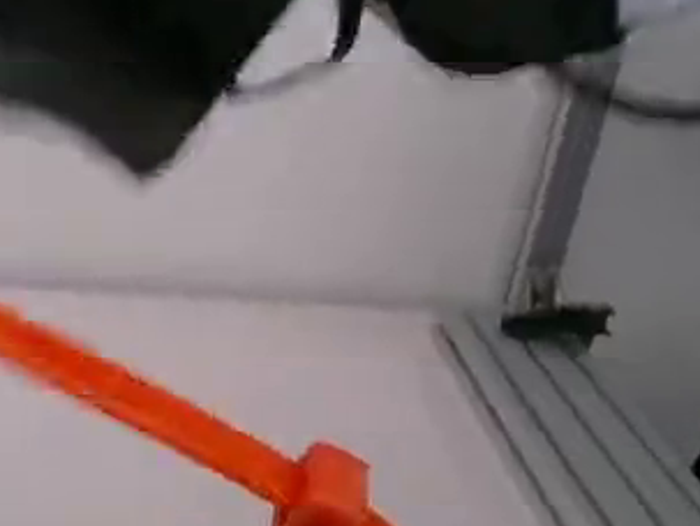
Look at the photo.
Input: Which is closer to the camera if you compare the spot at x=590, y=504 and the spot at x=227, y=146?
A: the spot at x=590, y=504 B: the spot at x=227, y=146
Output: A
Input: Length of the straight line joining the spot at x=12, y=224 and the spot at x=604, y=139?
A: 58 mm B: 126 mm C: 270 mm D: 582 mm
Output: D
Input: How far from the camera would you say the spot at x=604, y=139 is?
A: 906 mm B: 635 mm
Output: A
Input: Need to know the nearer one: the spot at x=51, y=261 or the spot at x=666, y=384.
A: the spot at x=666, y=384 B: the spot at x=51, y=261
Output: B
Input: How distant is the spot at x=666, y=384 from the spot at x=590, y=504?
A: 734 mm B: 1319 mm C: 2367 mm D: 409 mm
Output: D
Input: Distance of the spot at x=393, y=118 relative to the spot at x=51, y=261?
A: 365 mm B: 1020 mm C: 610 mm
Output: A
